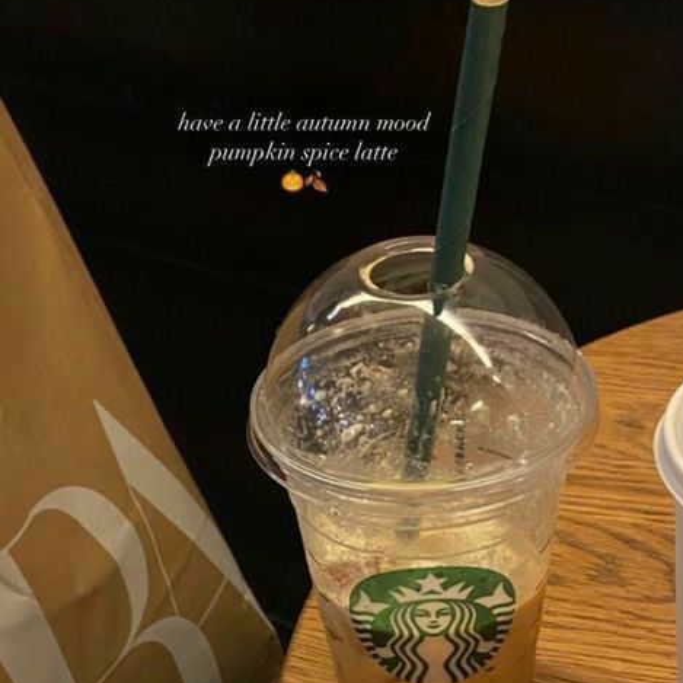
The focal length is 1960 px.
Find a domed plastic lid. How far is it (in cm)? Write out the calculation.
Position in the image: (374, 404)
Endpoints: (252, 412), (596, 392)
Size in the image = √((596 − 252)² + (412 − 392)²) = 345 px
Actual size ≈ 10.4 cm
Distance = focal length × actual size / size in the image = 1960 × 10.4 / 345 = 59.1 cm
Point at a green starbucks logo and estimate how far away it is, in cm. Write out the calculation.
Position in the image: (433, 621)
Endpoints: (354, 624), (511, 618)
Size in the image = √((511 − 354)² + (624 − 618)²) = 157 px
Actual size ≈ 4.6 cm
Distance = focal length × actual size / size in the image = 1960 × 4.6 / 157 = 57.4 cm
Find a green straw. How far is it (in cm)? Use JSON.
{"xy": [455, 211], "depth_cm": 54.7}
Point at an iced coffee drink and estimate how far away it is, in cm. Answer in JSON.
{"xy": [430, 532], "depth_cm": 56.1}
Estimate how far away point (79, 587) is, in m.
0.709
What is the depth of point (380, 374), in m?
0.603
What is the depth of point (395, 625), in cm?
57.0
